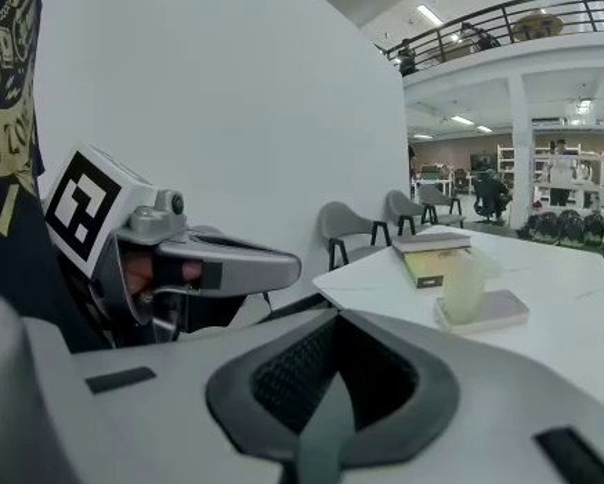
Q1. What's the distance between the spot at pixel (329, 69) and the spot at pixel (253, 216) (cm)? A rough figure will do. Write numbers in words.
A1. One hundred twenty-six centimetres

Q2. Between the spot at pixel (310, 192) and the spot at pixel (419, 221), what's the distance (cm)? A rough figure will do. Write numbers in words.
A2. One hundred thirty-two centimetres

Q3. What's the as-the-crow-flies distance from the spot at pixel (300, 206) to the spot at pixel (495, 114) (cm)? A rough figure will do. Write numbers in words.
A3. Five hundred ninety-four centimetres

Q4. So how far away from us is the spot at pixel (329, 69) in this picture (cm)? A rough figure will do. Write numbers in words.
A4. One hundred twenty-eight centimetres

